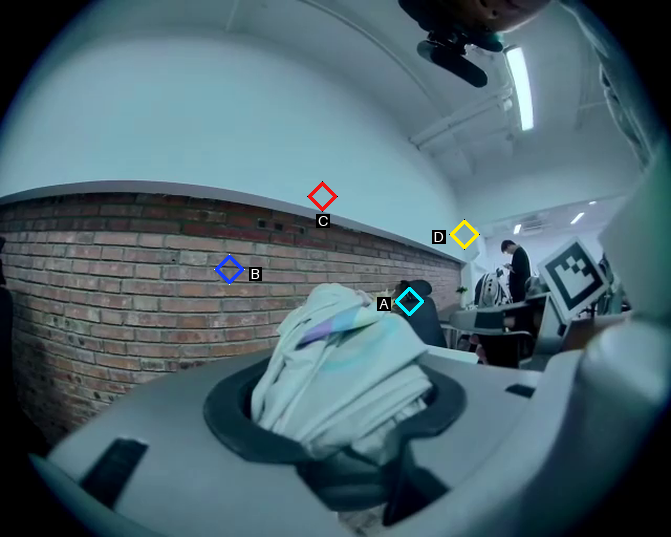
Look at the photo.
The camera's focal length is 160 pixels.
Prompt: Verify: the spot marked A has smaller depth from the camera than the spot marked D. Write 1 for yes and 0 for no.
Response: 1

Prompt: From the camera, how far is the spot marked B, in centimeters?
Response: Around 57.0 cm

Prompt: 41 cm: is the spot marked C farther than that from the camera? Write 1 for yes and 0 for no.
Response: 1

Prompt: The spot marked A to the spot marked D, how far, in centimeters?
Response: Around 260.0 cm

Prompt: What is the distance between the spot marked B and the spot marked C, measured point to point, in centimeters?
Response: Around 51.4 cm

